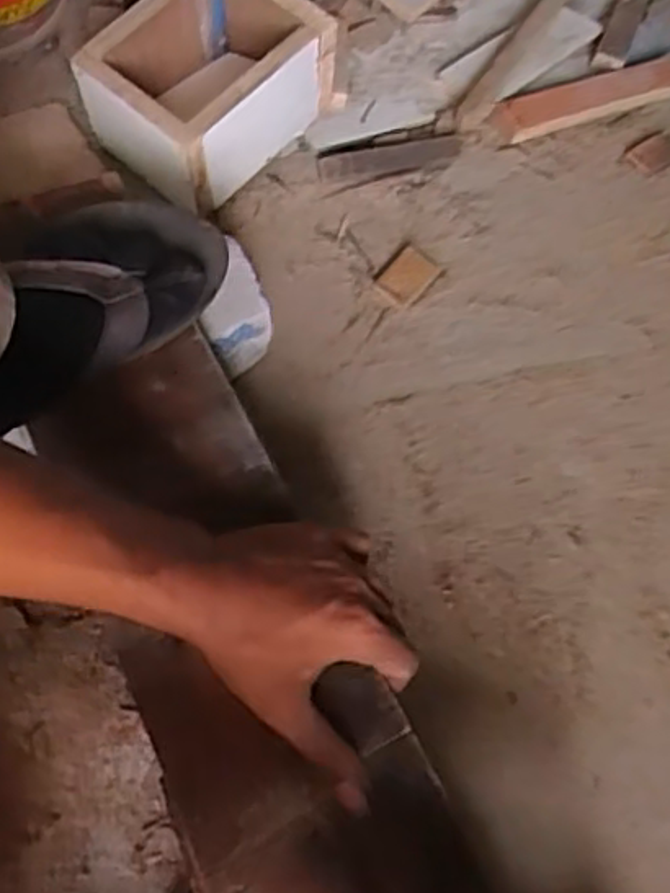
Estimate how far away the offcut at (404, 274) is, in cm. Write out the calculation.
Opposite edges: (426, 254), (386, 298)
Real span ≈ 4.6 cm
Span in the image = √((426 - 386)² + (298 - 254)²) = 59 px
Focal length ≈ 950 px
Distance = focal length · real span / span in the image = 950 · 4.6 / 59 = 74.1 cm
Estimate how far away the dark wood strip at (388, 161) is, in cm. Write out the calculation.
Opposite edges: (317, 172), (460, 148)
Real span ≈ 12.1 cm
Span in the image = √((460 - 317)² + (172 - 148)²) = 145 px
Distance = focal length · real span / span in the image = 950 · 12.1 / 145 = 79.3 cm
